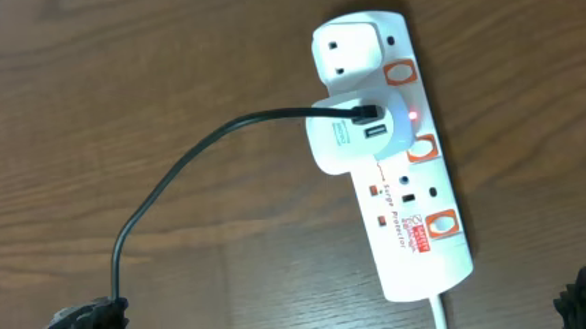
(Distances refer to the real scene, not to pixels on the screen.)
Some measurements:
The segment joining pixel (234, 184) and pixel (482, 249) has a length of 20.1 centimeters.
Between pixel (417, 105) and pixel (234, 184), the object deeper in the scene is pixel (234, 184).
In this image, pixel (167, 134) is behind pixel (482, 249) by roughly 7.8 centimeters.
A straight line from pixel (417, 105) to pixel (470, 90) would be 4.6 centimeters long.
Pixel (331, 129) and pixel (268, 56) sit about 10.6 centimeters from each other.
